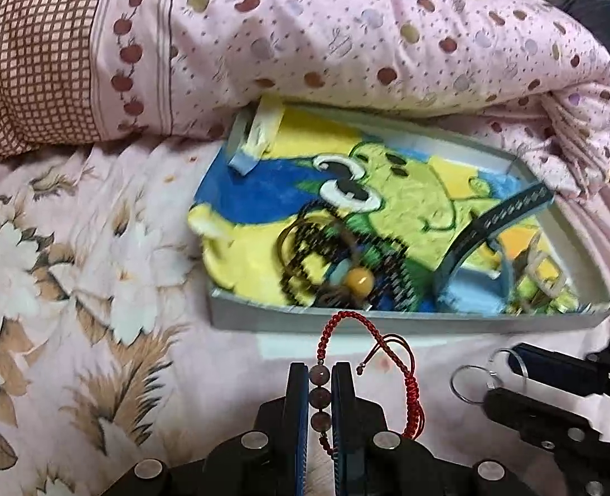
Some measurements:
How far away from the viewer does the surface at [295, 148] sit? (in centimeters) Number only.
33.5
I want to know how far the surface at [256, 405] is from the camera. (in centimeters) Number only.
15.8
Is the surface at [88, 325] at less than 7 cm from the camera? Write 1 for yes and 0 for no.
0
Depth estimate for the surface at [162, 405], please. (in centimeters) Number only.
14.8
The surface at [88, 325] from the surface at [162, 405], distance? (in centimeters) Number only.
6.2
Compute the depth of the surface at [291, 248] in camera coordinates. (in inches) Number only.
9.4
